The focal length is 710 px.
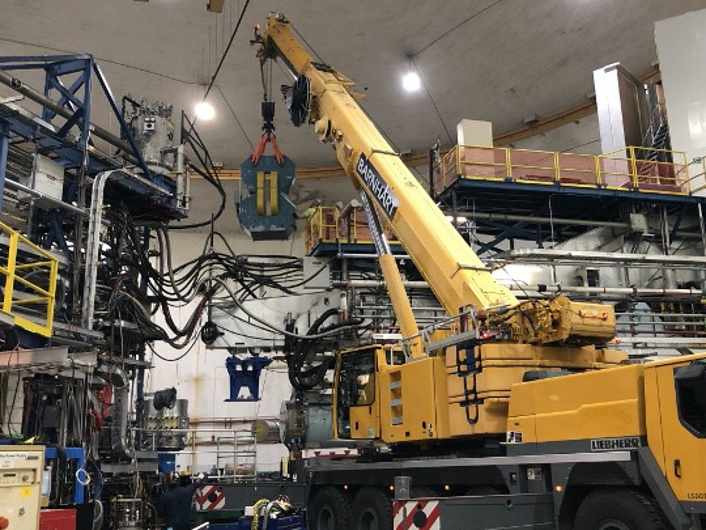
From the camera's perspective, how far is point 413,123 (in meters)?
25.9

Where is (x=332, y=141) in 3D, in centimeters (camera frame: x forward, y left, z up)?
(1278, 36, 221)

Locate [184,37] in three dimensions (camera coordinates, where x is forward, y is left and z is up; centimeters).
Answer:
(2128, 497, 675)

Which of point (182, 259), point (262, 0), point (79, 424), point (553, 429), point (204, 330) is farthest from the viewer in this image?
point (182, 259)

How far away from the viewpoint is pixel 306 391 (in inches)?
656

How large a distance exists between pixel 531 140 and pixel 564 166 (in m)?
8.91

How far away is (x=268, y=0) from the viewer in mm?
20045

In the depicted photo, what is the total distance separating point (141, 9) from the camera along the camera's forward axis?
66.1ft

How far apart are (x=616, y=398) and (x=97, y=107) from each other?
22.0m

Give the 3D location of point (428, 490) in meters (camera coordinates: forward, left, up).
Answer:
(8.81, -0.94, -2.81)

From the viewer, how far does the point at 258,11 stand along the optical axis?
67.5 feet

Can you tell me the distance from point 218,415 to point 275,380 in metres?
2.47

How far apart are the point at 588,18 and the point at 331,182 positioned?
11829 millimetres

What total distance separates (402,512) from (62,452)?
4776mm

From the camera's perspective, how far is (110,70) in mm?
22682

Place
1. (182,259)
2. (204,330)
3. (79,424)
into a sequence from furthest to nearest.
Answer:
(182,259), (204,330), (79,424)

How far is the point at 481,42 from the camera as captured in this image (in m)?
21.5

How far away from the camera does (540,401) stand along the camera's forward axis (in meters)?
7.22

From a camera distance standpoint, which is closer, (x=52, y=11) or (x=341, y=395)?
(x=341, y=395)

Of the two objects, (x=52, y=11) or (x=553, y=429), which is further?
(x=52, y=11)

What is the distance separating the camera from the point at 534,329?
309 inches

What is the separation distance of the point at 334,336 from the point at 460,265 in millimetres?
8036
